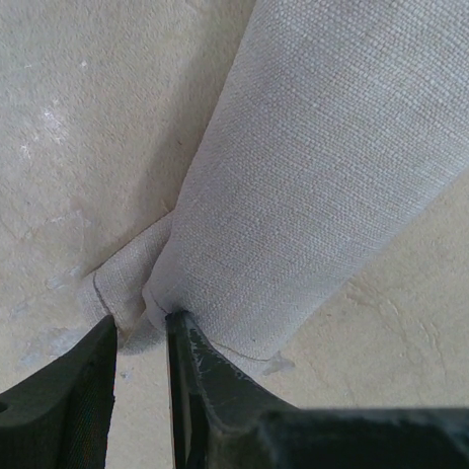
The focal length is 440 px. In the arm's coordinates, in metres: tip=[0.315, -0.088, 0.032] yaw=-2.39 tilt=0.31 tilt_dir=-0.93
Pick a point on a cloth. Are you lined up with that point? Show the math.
Cloth: pixel (378, 88)
Where the gripper would land: (148, 310)
Error right in the image ≈ 0.056 m
Error up in the image ≈ 0.078 m
Image right, in the arm's axes = (cos(yaw), sin(yaw)) = (cos(-2.39), sin(-2.39)) = (-0.731, -0.683)
Image up, in the arm's axes = (-sin(yaw), cos(yaw)) = (0.683, -0.731)
Move = error right · image right + error up · image up = 0.056 · (-0.731, -0.683) + 0.078 · (0.683, -0.731) = (0.012, -0.095) m
Goal = tip + move = (0.315, -0.088) + (0.012, -0.095) = (0.327, -0.183) m
Length of the move = √(0.012² + (-0.095)²) = 0.096 m
Lined up (within 0.02 m)? 0.096 ≥ 0.02, so no
